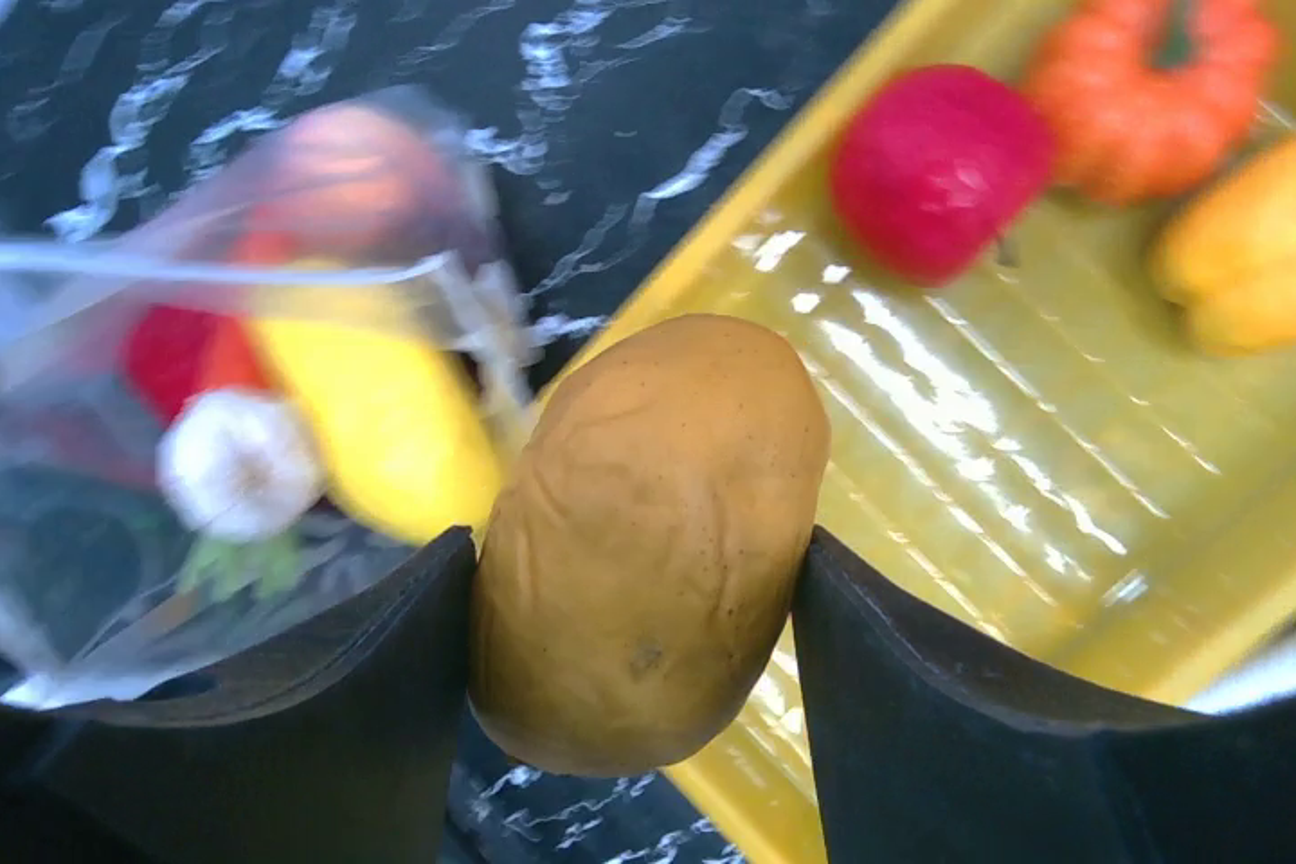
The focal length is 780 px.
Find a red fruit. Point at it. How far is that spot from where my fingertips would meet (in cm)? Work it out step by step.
Where the fingertips would meet: at (604, 532), depth: about 14.9 cm
Red fruit: at (938, 171), depth: about 26.8 cm
Ahead = object depth - fingertip depth = 26.8 - 14.9 = 11.9 cm
Right of the fingertips: about 10.9 cm
Down from the fingertips: about -11.0 cm
Total distance = sqrt(ahead^2 + right^2 + down^2) = sqrt(11.9^2 + 10.9^2 + (-11.0)^2) = 19.5 cm
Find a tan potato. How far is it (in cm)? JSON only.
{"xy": [647, 540], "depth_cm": 11.1}
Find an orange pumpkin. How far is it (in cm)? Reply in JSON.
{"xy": [1151, 81], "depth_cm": 26.9}
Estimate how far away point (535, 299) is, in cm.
38.1
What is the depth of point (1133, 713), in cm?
3.3
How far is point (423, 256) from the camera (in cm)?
32.8
